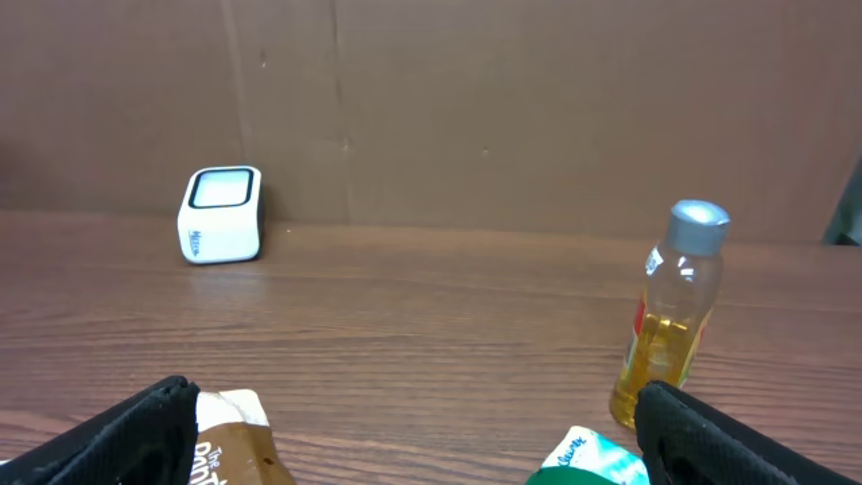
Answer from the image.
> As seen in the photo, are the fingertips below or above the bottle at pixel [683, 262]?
below
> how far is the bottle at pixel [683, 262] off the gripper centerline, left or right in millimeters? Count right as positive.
+155
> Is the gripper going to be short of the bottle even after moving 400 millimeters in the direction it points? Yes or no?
no
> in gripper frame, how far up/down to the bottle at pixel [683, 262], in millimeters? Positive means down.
+51
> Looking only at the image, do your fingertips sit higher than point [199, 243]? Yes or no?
no
